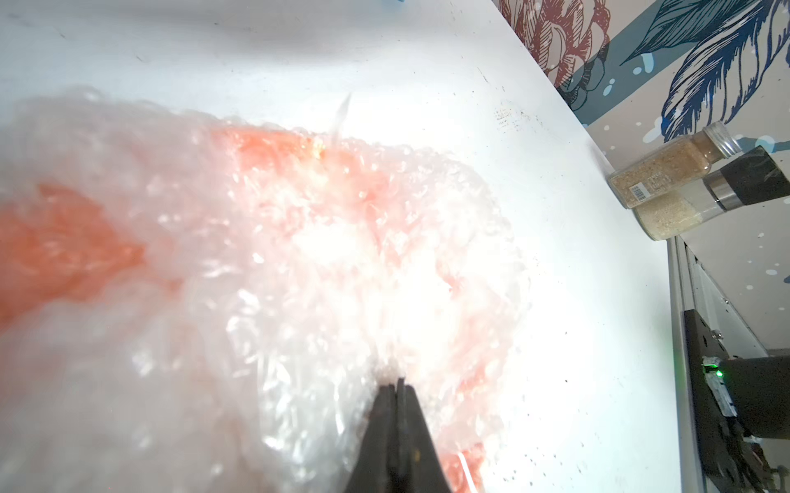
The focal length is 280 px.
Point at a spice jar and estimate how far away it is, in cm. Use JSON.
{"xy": [681, 161], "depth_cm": 33.3}
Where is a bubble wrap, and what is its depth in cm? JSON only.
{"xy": [193, 220], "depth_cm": 8.4}
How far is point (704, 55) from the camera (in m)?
0.398
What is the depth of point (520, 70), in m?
0.383
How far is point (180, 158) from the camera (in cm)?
9.5
